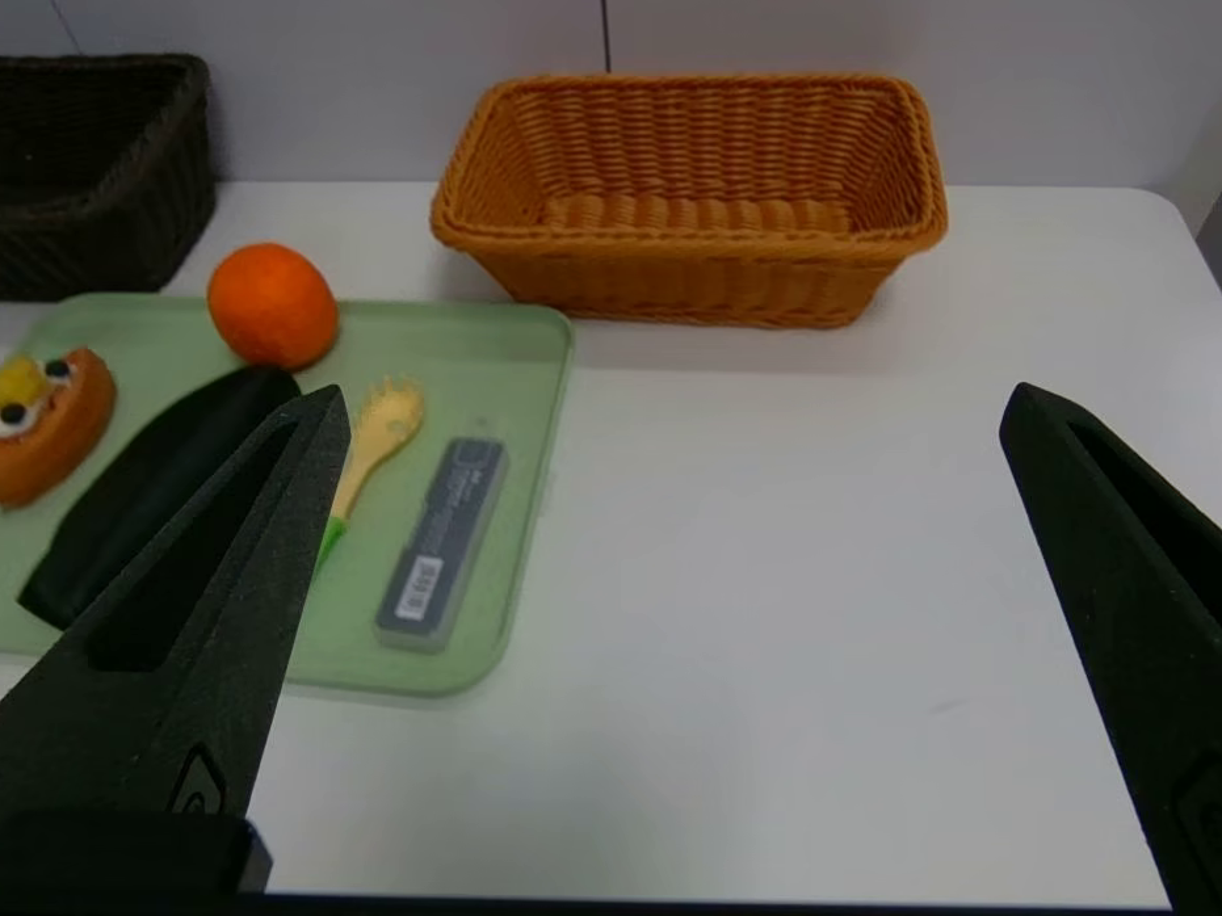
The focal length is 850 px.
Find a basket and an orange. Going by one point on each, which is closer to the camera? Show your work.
Basket: pixel (664, 198), depth ≈ 62.4 cm
Orange: pixel (268, 290), depth ≈ 49.0 cm
Depths: 49.0 < 62.4
Closer to the camera: orange
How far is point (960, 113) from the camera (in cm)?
57.6
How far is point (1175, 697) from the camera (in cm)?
7.9
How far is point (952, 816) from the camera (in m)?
0.339
